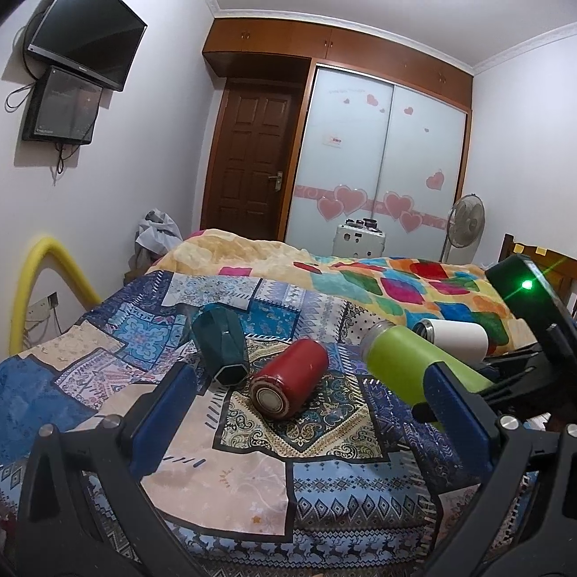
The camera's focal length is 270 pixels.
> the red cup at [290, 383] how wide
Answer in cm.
6.2 cm
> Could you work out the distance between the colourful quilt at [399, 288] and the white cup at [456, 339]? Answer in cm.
56.0 cm
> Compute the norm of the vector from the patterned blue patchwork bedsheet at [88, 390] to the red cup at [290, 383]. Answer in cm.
34.5 cm
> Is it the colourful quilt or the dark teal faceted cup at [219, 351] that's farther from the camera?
the colourful quilt
